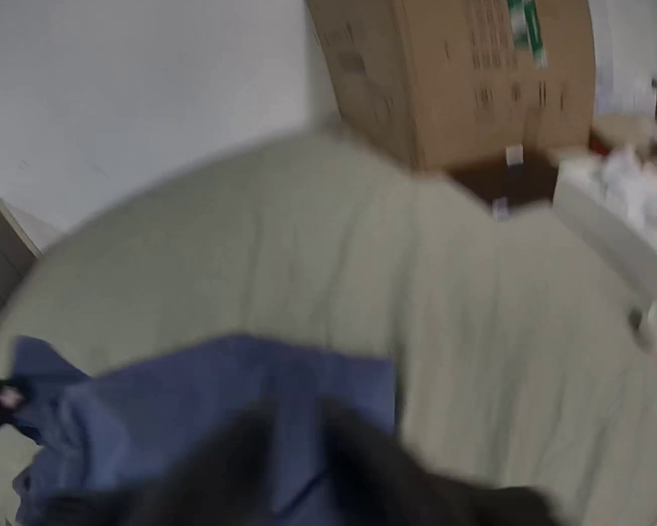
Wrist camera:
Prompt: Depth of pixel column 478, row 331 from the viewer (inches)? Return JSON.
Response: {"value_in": 9.6}

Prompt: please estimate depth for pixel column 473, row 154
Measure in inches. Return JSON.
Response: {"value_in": 18.7}

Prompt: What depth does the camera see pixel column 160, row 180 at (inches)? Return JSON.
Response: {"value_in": 37.1}

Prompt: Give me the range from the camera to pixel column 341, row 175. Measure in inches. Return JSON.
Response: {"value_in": 21.2}

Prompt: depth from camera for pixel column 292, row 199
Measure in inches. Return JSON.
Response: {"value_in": 19.8}

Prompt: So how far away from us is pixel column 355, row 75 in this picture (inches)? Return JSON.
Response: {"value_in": 24.8}

